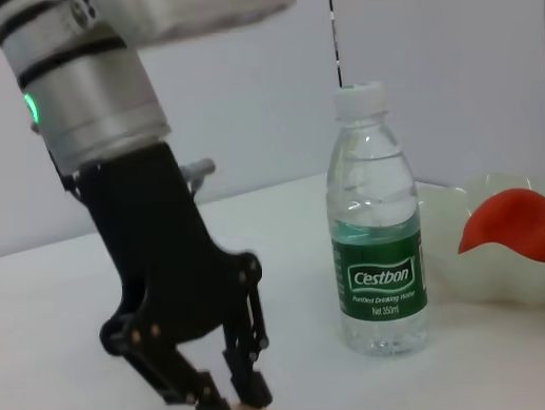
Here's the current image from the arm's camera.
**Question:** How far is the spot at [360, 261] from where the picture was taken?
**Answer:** about 40.6cm

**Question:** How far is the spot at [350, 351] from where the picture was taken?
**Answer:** about 43.9cm

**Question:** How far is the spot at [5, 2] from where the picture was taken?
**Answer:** about 25.9cm

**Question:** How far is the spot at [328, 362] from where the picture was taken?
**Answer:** about 42.9cm

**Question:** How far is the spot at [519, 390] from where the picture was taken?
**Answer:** about 36.5cm

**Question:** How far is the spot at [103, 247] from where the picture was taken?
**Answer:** about 79.5cm

